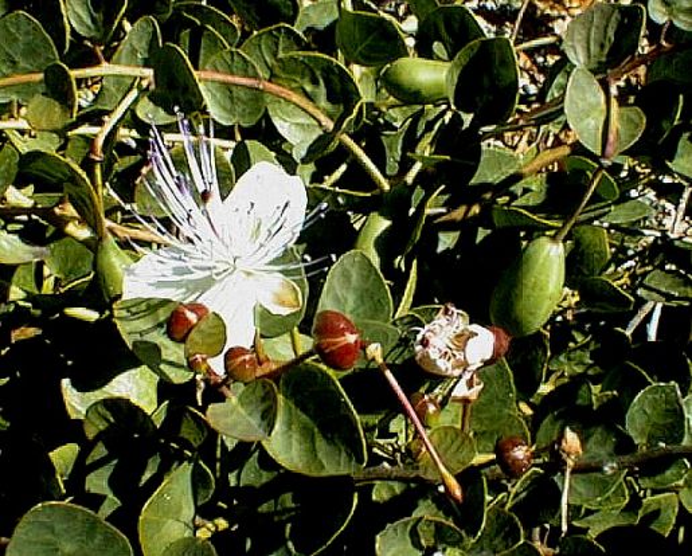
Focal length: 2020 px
For my lab report, what is the width of the elongated green fruit at pixel 530,288, in inches?
Answer: roughly 0.7in
The length of the plant stem at pixel 417,422 is what, in inches?
Answer: Estimated 1.8in.
open gripper how much for the flower petal at pixel 262,215, in inches?
Answer: 0.9in or so.
Any idea how wide the green leaf at pixel 316,426 is, in inches?
Answer: Around 1.0in, I'd say.
Give the true size of the elongated green fruit at pixel 530,288 along its longest axis. (Unit: inches)
Answer: I make the elongated green fruit at pixel 530,288 about 1.1in.
